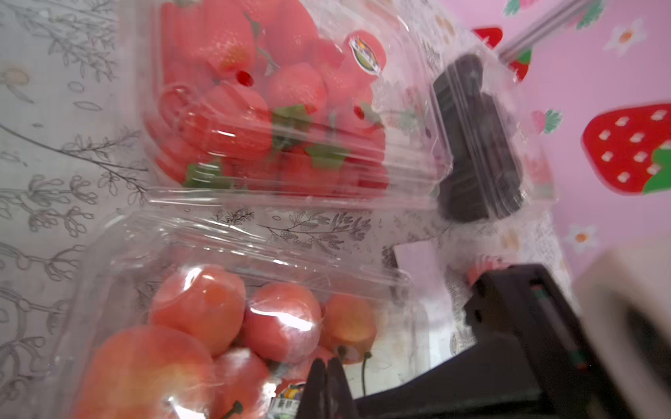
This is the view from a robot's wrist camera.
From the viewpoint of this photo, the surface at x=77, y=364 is 11.5 cm away.
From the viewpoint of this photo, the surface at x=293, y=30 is 17.6 cm away.
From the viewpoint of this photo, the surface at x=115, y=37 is 16.6 cm away.
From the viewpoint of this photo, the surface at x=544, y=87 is 68.3 cm away.
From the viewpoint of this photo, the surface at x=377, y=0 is 38.5 cm away.
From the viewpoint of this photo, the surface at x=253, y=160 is 15.1 cm away.
